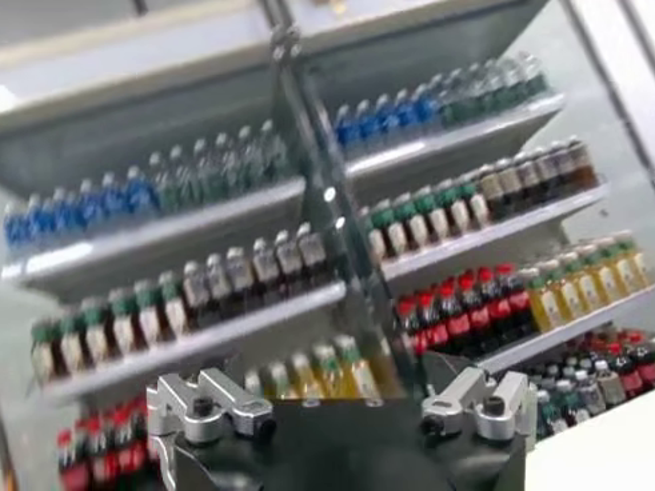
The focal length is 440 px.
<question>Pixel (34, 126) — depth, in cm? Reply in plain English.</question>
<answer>Measured from the camera, pixel (34, 126) is 116.1 centimeters away.</answer>
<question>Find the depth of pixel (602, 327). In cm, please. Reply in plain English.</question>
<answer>Looking through the camera, pixel (602, 327) is about 155.1 centimeters away.</answer>
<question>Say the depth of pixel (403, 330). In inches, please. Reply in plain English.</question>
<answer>Pixel (403, 330) appears at a camera distance of 46.3 inches.</answer>
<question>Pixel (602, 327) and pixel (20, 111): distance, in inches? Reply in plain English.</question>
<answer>The straight-line distance between pixel (602, 327) and pixel (20, 111) is 75.4 inches.</answer>
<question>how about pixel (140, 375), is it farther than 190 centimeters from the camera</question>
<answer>No.</answer>
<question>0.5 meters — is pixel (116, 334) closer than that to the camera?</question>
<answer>No.</answer>
